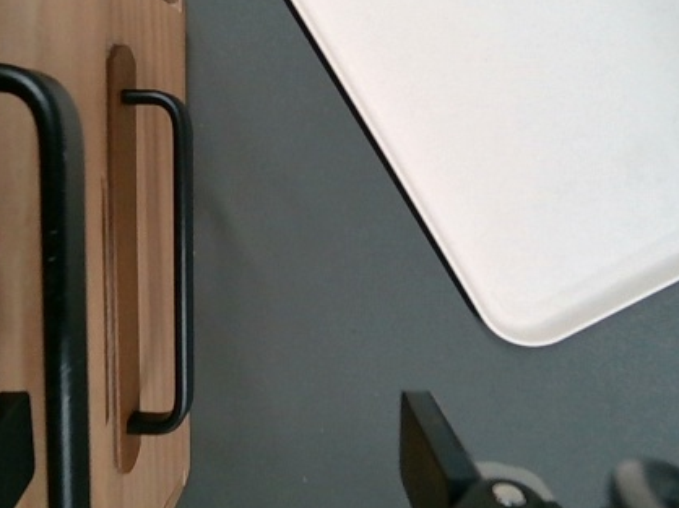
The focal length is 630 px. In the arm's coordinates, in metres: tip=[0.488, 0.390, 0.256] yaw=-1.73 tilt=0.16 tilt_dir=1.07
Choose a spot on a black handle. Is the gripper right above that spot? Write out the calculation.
Black handle: pixel (140, 422)
Spot straight below the gripper: (296, 236)
Gap right in the image: about -0.067 m
Gap up in the image: about -0.073 m
Image right, in the arm's axes = (cos(yaw), sin(yaw)) = (cos(-1.73), sin(-1.73)) = (-0.159, -0.987)
Image up, in the arm's axes = (-sin(yaw), cos(yaw)) = (0.987, -0.159)
Move = gap right * image right + gap up * image up = -0.067 * (-0.159, -0.987) + (-0.073) * (0.987, -0.159) = (-0.061, 0.078) m
Target = tip + move = (0.488, 0.390) + (-0.061, 0.078) = (0.427, 0.468) m
Length of the move = sqrt((-0.061)^2 + 0.078^2) = 0.099 m
Lined up (within 0.02 m)? 0.099 >= 0.02, so no
